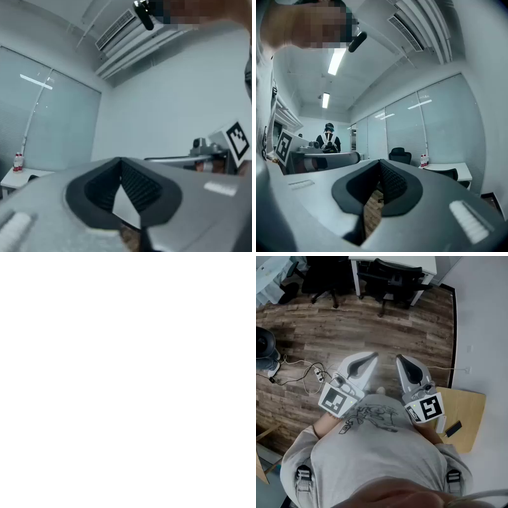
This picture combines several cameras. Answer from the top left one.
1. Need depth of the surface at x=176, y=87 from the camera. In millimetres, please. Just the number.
1124
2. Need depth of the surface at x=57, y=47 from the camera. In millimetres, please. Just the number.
1150
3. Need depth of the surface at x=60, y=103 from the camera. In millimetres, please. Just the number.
1287
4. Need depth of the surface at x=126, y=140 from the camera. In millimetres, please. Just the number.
1469
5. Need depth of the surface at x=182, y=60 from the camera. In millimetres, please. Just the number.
1104
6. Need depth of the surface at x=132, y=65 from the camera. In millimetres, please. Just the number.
1834
